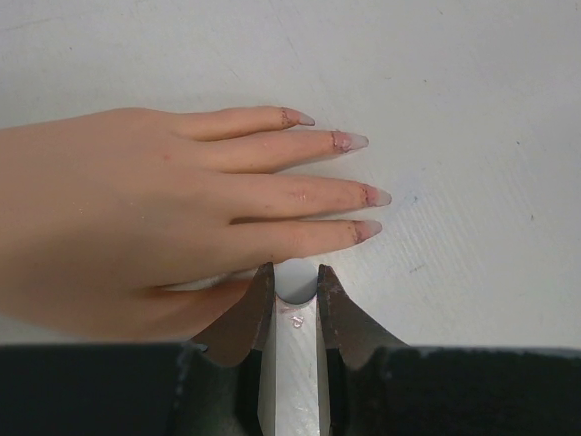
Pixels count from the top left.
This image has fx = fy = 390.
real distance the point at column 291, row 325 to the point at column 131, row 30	15.5 cm.
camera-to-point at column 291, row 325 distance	17.5 cm.
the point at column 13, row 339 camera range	14.8 cm.
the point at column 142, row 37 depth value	18.7 cm.
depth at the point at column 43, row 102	17.0 cm.
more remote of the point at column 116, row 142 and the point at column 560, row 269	The point at column 560, row 269.
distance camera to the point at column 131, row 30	18.7 cm.
